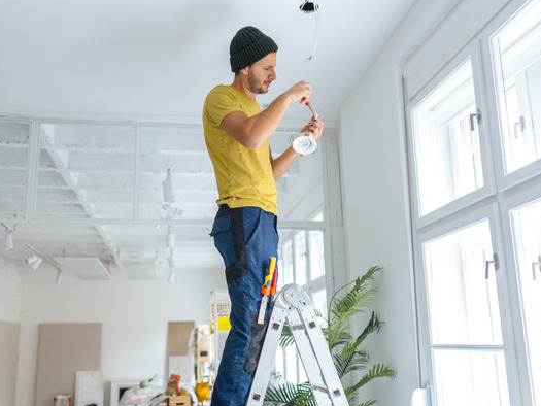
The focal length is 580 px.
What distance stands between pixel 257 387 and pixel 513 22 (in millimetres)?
1636

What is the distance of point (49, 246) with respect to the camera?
961 centimetres

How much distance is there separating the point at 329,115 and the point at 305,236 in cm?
103

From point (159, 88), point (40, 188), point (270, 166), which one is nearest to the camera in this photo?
point (270, 166)

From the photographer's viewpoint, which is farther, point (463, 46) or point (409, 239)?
point (409, 239)

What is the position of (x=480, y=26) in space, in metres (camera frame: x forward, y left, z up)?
(2.43, -0.87, 0.73)

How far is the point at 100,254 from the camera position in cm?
1058

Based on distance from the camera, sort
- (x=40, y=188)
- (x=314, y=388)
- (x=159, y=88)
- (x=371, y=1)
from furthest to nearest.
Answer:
(x=40, y=188)
(x=159, y=88)
(x=371, y=1)
(x=314, y=388)

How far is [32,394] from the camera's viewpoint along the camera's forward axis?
11.2m

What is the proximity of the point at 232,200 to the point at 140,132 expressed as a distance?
2389mm

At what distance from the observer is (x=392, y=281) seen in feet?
10.7

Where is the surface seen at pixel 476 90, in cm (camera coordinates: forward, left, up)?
(244, -86, 47)

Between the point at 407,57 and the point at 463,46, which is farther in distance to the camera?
the point at 407,57

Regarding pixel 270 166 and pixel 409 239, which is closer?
pixel 270 166

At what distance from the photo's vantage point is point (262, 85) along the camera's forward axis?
2.52 m

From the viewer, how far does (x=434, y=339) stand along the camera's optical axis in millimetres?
2803

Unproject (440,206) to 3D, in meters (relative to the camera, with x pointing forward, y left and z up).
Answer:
(2.82, -0.82, -0.02)

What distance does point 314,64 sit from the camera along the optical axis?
11.9 feet

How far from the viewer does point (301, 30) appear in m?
3.22

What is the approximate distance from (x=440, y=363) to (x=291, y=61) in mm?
1925

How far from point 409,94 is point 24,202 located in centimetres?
275

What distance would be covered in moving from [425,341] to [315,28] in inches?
68.6

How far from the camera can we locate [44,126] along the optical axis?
4.35 metres
